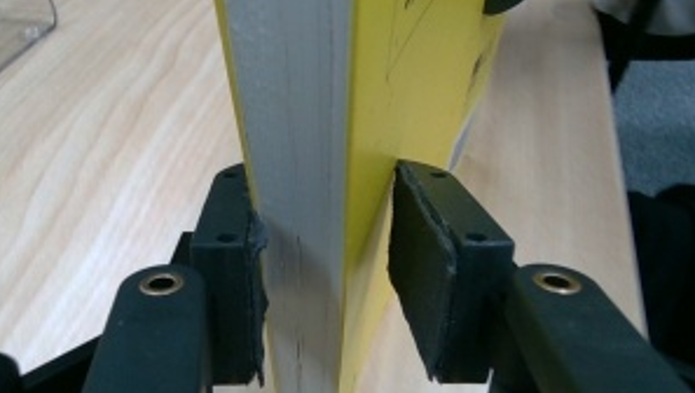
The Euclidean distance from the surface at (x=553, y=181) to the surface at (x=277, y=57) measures 19 centimetres.
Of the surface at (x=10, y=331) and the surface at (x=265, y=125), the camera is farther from the surface at (x=10, y=331).
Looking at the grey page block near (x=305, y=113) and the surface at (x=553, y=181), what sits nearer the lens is the grey page block near (x=305, y=113).
